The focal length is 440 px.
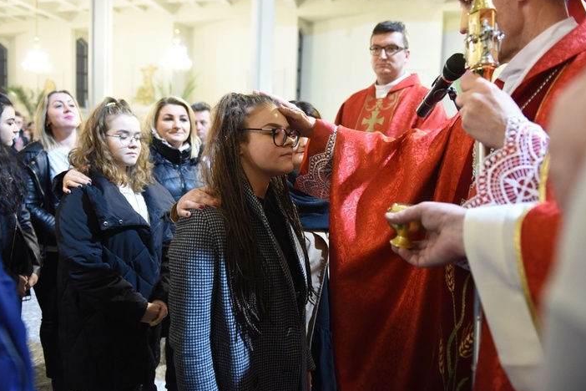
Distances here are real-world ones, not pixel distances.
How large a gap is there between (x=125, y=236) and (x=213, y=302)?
85 centimetres

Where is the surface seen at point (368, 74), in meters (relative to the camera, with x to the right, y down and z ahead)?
(1.57, -2.51, 9.07)

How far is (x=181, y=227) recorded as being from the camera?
143cm

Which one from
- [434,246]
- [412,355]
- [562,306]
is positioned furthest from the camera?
[412,355]

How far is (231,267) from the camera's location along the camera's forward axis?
136 centimetres

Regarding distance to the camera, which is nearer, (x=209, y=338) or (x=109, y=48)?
(x=209, y=338)

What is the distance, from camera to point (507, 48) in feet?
3.83

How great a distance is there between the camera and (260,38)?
5.32 meters

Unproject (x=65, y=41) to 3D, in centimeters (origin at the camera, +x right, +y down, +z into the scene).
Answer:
(-570, -386, 1084)

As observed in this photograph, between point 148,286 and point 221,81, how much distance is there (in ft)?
29.0

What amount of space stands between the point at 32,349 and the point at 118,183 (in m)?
1.86

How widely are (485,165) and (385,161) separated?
23.0 inches

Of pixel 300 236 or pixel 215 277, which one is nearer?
pixel 215 277

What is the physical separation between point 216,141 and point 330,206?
47 cm

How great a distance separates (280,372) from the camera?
1.42 meters

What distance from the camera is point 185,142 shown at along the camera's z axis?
10.6 feet

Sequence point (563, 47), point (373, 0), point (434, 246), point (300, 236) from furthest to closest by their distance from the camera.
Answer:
1. point (373, 0)
2. point (300, 236)
3. point (563, 47)
4. point (434, 246)

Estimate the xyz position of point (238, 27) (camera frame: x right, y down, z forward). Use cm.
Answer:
(-123, -379, 979)

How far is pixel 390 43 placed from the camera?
3.17 meters

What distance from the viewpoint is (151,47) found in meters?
10.4

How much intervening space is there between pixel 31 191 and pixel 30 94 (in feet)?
33.0

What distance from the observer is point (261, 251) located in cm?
142

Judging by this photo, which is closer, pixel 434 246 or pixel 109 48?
pixel 434 246
